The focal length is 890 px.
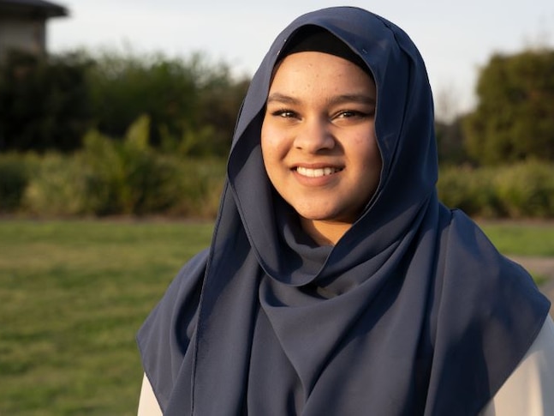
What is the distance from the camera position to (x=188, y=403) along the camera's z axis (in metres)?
2.04

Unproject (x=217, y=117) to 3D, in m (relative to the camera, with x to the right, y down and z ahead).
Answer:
(-1.93, -2.97, 29.23)

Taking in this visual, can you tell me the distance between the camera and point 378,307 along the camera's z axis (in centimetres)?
194

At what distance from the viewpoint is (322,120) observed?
6.50 feet

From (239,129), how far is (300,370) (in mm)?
590

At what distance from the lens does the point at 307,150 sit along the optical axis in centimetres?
196

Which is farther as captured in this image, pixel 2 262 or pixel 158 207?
pixel 158 207

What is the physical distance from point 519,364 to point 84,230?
12130 mm

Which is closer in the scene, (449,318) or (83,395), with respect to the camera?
(449,318)

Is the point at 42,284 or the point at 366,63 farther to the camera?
the point at 42,284

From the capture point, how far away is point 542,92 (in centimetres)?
2369

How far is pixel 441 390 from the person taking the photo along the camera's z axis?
1.83m

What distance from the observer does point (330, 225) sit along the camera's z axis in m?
2.12

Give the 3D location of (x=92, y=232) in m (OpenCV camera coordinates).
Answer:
(-2.74, 0.36, 13.29)

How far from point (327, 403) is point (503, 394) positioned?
0.37m

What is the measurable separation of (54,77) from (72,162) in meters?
8.02

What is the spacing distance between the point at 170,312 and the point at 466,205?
52.8 ft

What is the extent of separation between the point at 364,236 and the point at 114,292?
6.45 m

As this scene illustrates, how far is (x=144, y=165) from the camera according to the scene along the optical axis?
17.2 meters

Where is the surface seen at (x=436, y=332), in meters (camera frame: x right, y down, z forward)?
(0.34, 0.26, 1.88)

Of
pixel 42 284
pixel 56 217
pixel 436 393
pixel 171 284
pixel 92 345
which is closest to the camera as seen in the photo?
pixel 436 393

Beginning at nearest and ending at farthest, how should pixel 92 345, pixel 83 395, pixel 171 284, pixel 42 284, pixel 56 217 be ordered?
pixel 171 284
pixel 83 395
pixel 92 345
pixel 42 284
pixel 56 217

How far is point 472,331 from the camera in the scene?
185cm
